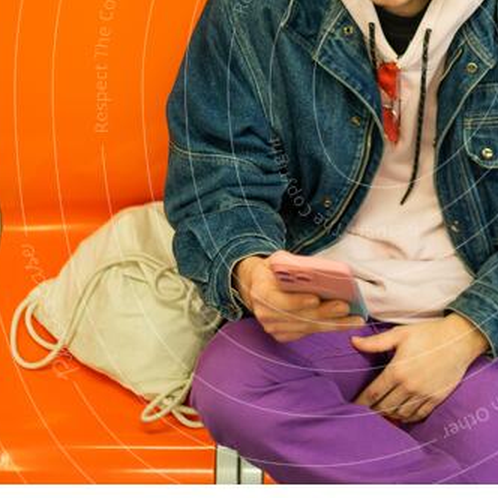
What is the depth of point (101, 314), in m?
1.612
